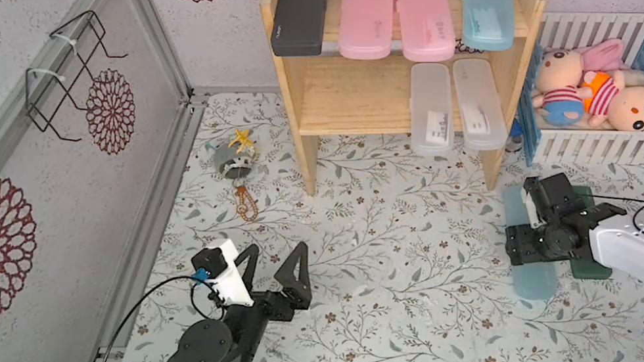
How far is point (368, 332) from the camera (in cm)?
86.2
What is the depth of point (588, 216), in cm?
68.3
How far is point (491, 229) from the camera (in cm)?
99.4
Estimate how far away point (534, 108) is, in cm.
108.1
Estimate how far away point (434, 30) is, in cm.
69.0
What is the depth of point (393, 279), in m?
0.929
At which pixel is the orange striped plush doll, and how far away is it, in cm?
(626, 99), 102.7 cm
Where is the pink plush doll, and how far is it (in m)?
(562, 73), 1.064 m
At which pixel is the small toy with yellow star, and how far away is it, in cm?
(238, 159), 102.7 cm
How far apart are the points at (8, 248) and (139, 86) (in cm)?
45.0
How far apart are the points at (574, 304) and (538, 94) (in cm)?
45.9
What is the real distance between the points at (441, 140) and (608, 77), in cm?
46.3
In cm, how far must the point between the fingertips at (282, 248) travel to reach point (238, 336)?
14.6
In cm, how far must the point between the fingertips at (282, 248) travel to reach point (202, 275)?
14.6
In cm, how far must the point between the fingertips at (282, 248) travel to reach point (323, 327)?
22.4
